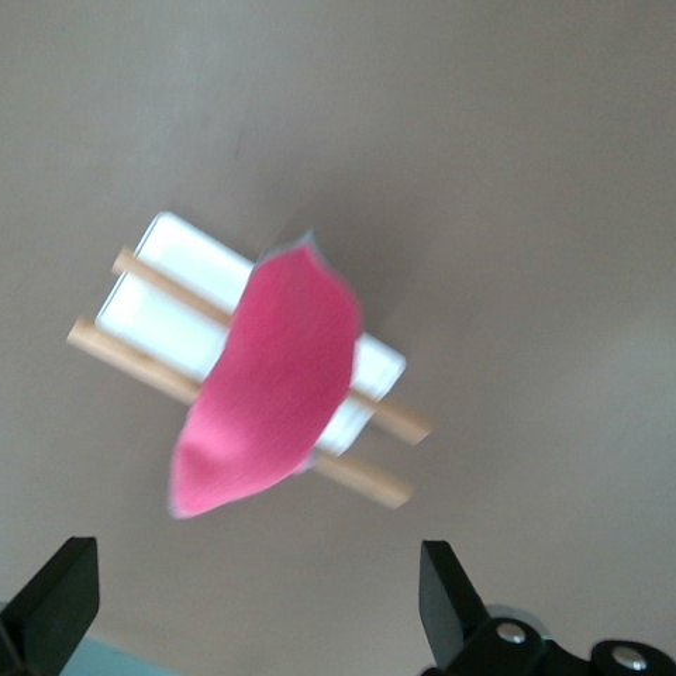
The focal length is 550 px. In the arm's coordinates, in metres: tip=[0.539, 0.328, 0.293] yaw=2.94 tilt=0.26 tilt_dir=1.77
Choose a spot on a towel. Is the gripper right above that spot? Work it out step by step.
Towel: pixel (272, 393)
Where the gripper would land: (250, 368)
Error right in the image ≈ 0.012 m
Error up in the image ≈ -0.013 m
Image right, in the arm's axes = (cos(yaw), sin(yaw)) = (cos(2.94), sin(2.94)) = (-0.980, 0.200)
Image up, in the arm's axes = (-sin(yaw), cos(yaw)) = (-0.200, -0.980)
Move = error right · image right + error up · image up = 0.012 · (-0.980, 0.200) + (-0.013) · (-0.200, -0.980) = (-0.009, 0.015) m
Goal = tip + move = (0.539, 0.328) + (-0.009, 0.015) = (0.530, 0.343) m
Distance to move = √((-0.009)² + 0.015²) = 0.017 m
Lined up (within 0.02 m)? 0.017 < 0.02, so yes
